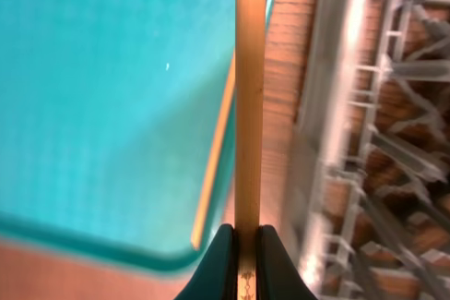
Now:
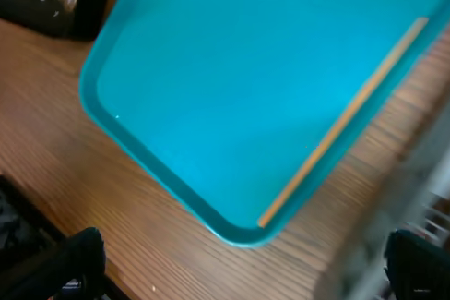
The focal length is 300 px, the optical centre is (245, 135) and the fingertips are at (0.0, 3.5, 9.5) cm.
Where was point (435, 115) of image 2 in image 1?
[308, 64]
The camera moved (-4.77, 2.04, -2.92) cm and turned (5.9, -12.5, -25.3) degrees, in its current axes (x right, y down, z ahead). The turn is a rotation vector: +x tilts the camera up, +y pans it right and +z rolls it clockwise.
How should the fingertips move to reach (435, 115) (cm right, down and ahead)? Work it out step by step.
Match in image 1: (308, 64)
Lens distortion: small
With the camera's turn undone = (308, 64) rotated by (-5.9, 12.5, 25.3) degrees = (397, 141)
Parallax in x = 397 − 435 = -38 px
Pixels from centre = 397 − 245 = 152 px
Depth = (focal length × move right − pixels from centre × move ahead) / parallax = (300 × (-4.77) − 152 × (-2.92)) / (-38) = (-1431 − (-443.84)) / (-38) = -987.16 / (-38) = 26.0 cm
Right of the camera ≈ 16.7 cm
Down from the camera ≈ -1.7 cm
From the fingertips = (right, down, depth) − fingertips = (16.7, -1.7, 26.0) − (0.0, 3.5, 9.5) = (16.7, -5.2, 16.5) cm
Would the fingertips close on that exact spot? no
